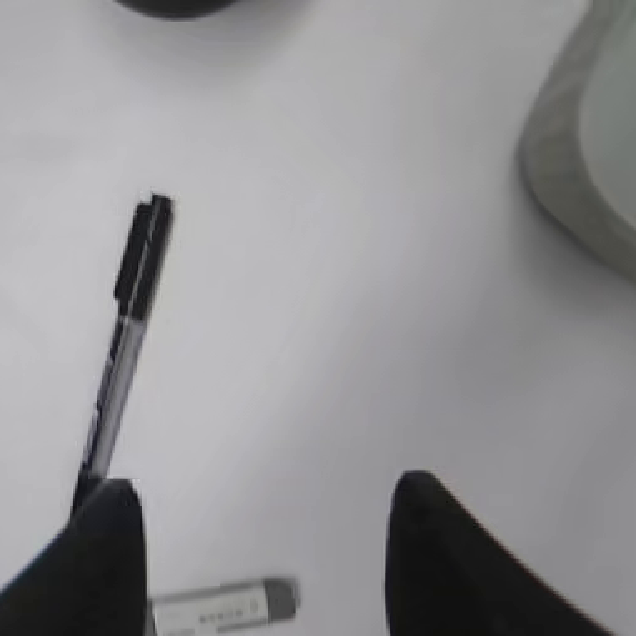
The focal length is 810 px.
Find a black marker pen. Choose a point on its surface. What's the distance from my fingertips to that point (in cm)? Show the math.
Where the fingertips would meet: pixel (268, 539), depth ≈ 12.1 cm
Black marker pen: pixel (120, 352), depth ≈ 30.7 cm
Forward = object depth − fingertip depth = 30.7 − 12.1 = 18.6 cm
Right of the fingertips ≈ -5.7 cm
Down from the fingertips ≈ -3.1 cm
Total distance = √(forward² + right² + down²) = √(18.6² + (-5.7)² + (-3.1)²) = 19.7 cm
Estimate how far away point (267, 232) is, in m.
0.312
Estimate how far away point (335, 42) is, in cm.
30.3
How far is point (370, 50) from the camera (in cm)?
30.4
